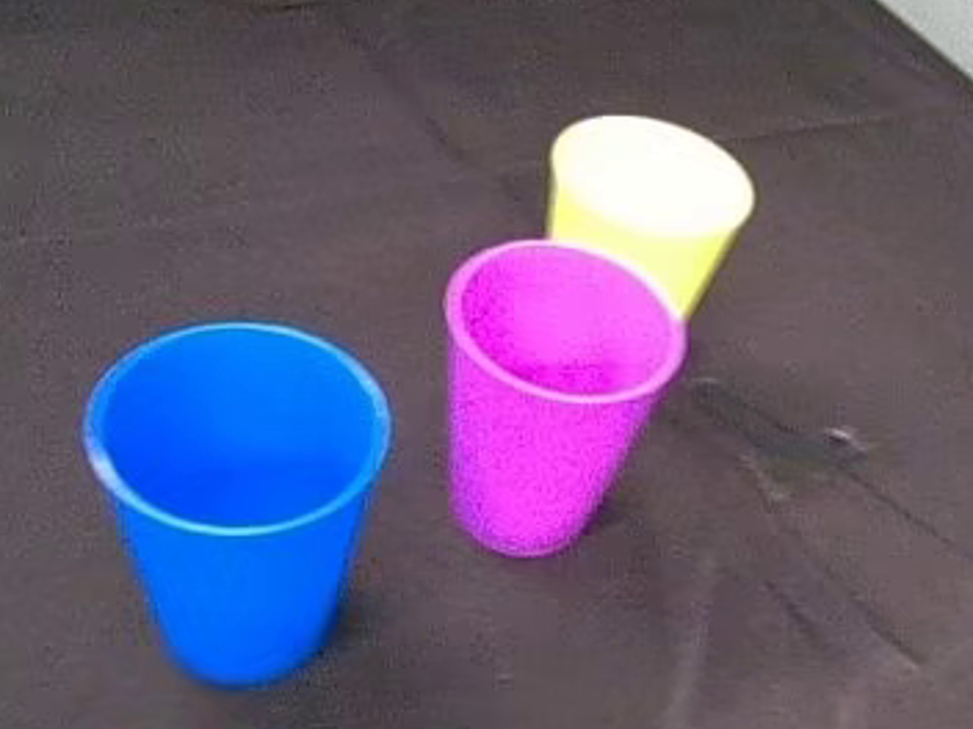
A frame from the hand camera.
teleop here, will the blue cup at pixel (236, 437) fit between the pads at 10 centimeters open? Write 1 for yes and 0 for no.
1

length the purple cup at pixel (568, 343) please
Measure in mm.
It's about 92 millimeters long.

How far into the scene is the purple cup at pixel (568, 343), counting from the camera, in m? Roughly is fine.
Estimated at 0.34 meters.

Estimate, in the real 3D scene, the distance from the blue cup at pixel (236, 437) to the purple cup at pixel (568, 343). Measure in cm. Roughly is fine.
About 10 centimeters apart.

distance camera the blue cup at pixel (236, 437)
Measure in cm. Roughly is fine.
Around 29 centimeters.

